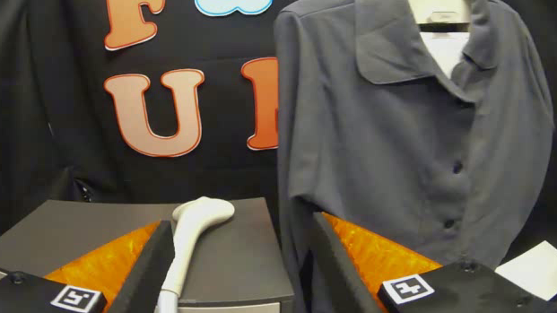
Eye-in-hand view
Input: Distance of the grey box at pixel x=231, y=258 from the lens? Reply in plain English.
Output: Around 44.5 centimetres.
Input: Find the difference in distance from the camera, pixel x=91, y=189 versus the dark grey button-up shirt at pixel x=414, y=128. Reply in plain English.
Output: Depth difference is 74.1 centimetres.
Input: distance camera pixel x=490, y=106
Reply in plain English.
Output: 33.1 centimetres or so.
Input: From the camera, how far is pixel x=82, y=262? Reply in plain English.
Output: About 9.4 centimetres from the camera.
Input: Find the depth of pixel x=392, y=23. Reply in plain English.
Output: Roughly 29.0 centimetres.
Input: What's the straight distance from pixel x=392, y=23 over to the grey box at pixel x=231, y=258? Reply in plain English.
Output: ~44.2 centimetres
